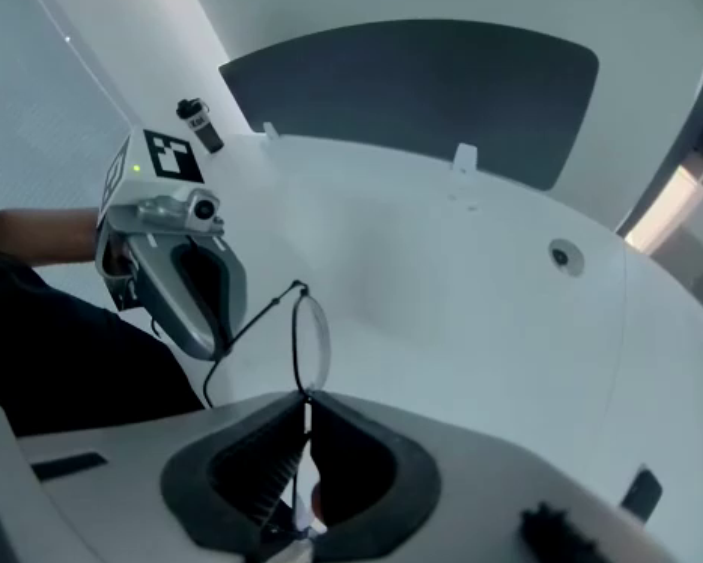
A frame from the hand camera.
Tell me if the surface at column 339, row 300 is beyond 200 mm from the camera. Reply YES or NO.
YES.
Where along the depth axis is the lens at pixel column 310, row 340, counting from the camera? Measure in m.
Roughly 0.298 m.
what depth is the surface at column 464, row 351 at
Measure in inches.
I'd say 10.6 in.
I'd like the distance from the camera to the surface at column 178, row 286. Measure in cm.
The camera is 12.0 cm from the surface at column 178, row 286.
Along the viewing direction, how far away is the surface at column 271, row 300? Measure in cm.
About 33.8 cm.
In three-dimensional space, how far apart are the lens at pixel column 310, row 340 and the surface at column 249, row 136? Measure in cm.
70.1 cm or so.
